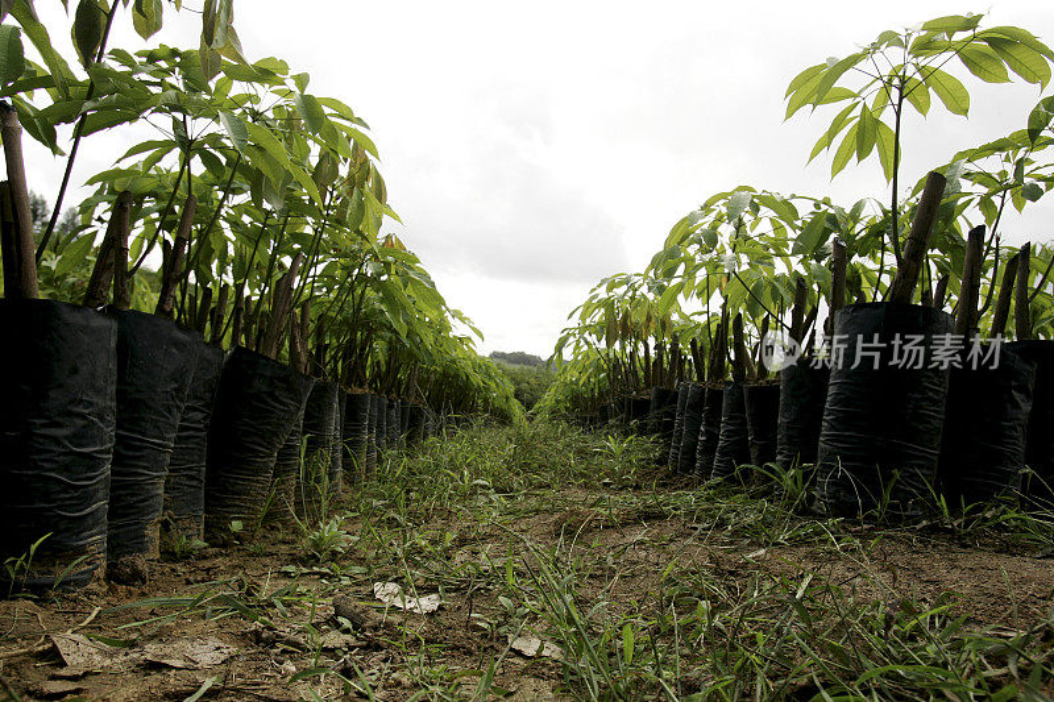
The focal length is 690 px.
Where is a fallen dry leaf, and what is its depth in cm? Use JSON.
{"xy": [140, 656], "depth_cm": 51.3}
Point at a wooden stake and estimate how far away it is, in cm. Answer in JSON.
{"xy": [917, 240], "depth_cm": 83.9}
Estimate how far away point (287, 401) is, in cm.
87.5
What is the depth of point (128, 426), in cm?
66.3
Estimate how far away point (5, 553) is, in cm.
57.3
